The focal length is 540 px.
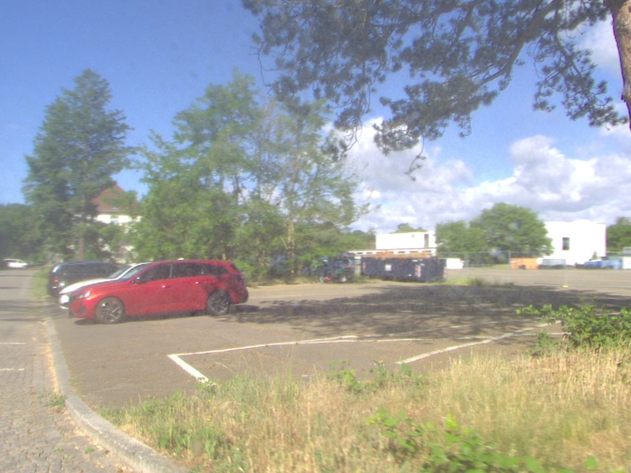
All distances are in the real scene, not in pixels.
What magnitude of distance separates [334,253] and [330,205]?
2428 mm

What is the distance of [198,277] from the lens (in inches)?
541

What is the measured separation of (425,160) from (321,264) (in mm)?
16686

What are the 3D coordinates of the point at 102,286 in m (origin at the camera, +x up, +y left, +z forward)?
(-1.16, 5.12, 12.63)

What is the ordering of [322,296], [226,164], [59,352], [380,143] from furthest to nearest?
[226,164] → [322,296] → [380,143] → [59,352]

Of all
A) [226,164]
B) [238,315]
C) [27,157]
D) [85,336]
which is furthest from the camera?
[27,157]

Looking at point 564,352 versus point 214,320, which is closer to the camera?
point 564,352

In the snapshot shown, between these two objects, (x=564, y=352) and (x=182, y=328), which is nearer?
(x=564, y=352)

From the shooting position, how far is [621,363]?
247 inches

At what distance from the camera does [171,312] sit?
14867 mm

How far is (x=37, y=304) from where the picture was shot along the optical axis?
19229mm

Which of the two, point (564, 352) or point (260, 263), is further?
point (260, 263)

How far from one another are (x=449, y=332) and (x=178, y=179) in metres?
17.1

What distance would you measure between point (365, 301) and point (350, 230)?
9.35 meters

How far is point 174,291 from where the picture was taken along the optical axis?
525 inches

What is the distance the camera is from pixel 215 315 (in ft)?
45.4

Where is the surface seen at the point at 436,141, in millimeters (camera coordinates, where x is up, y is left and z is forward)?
(2086, -2735, 12600)

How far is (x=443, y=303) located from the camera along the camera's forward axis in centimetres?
1578

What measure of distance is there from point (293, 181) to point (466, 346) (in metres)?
21.5

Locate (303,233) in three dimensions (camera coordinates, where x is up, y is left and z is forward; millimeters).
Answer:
(119, 590, 25856)

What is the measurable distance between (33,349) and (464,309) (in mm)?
10116

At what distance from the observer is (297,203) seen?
32.9 metres

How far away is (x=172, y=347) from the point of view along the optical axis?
8999 millimetres
